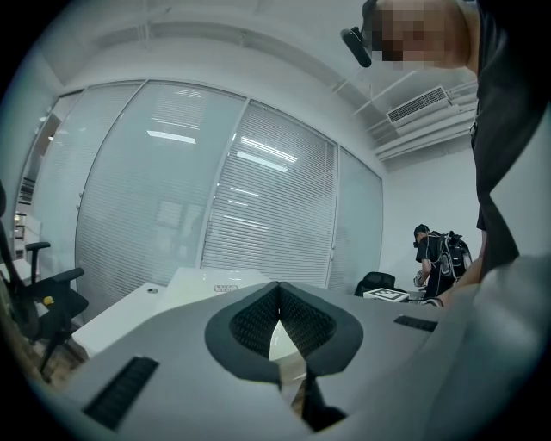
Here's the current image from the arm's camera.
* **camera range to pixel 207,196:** 769 millimetres
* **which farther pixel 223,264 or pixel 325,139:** pixel 325,139
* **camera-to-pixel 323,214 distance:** 1124 millimetres
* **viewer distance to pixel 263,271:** 877 millimetres
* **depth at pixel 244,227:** 851 millimetres
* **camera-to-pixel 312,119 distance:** 1185 millimetres
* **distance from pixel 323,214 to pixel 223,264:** 901 millimetres
